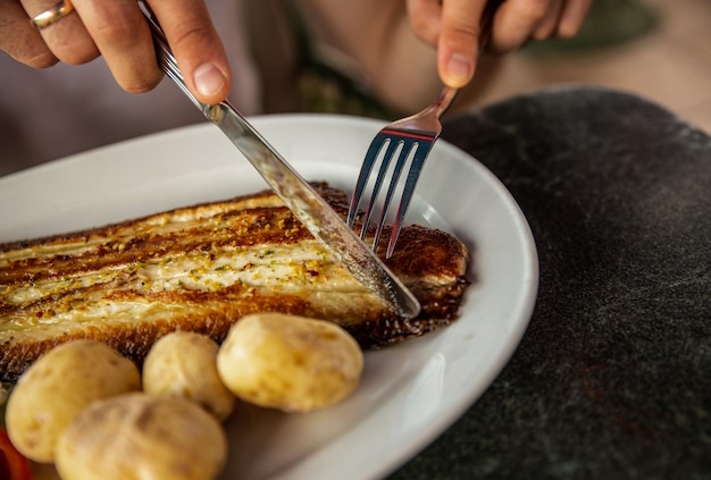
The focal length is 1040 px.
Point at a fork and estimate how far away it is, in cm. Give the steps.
Location: (408, 148)
Endpoints: (360, 236), (446, 86)
Apparent size = √((446 - 360)² + (236 - 86)²) = 173 px
Actual size ≈ 6.5 cm
Distance from the camera = focal length · actual size / apparent size = 1040 · 6.5 / 173 = 39.1 cm
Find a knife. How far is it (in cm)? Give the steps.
Location: (294, 191)
Endpoints: (140, 2), (412, 316)
Apparent size = √((412 - 140)² + (316 - 2)²) = 415 px
Actual size ≈ 14.5 cm
Distance from the camera = focal length · actual size / apparent size = 1040 · 14.5 / 415 = 36.3 cm
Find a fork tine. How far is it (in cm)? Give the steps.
Location: (408, 192)
Endpoints: (386, 258), (427, 141)
Apparent size = √((427 - 386)² + (258 - 141)²) = 124 px
Actual size ≈ 4.5 cm
Distance from the camera = focal length · actual size / apparent size = 1040 · 4.5 / 124 = 37.7 cm
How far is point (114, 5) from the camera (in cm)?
36.5
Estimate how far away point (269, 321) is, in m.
0.325
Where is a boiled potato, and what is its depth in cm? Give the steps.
Location: (290, 362)
Endpoints: (217, 355), (361, 368)
Apparent size = √((361 - 217)² + (368 - 355)²) = 145 px
Actual size ≈ 4.5 cm
Distance from the camera = focal length · actual size / apparent size = 1040 · 4.5 / 145 = 32.3 cm
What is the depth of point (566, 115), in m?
0.499
